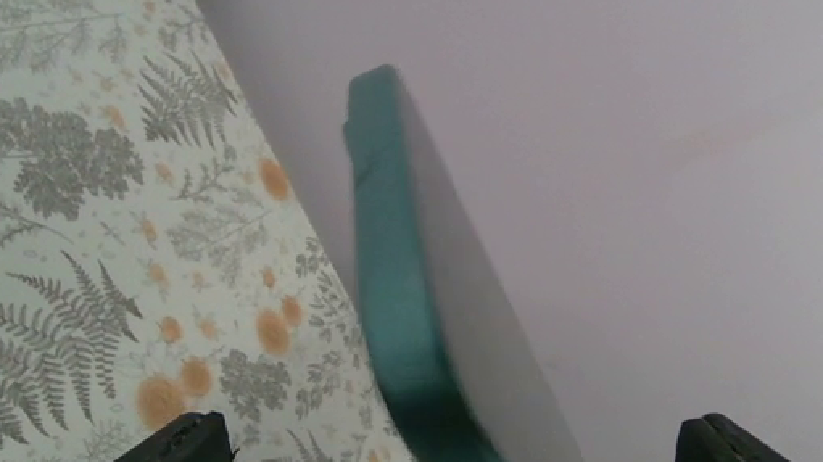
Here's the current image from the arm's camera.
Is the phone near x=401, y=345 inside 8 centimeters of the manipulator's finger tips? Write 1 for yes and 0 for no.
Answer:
1
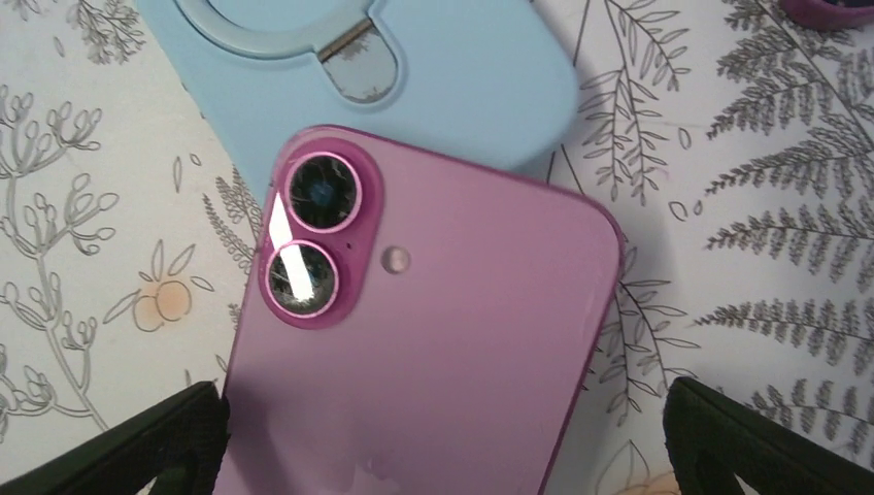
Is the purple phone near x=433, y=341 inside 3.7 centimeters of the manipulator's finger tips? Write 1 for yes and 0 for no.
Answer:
1
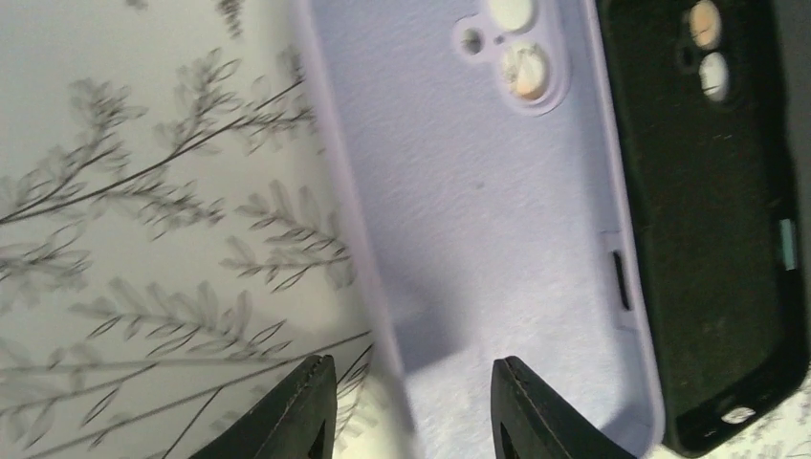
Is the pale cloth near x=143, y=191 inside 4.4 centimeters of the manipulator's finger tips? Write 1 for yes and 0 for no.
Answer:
0
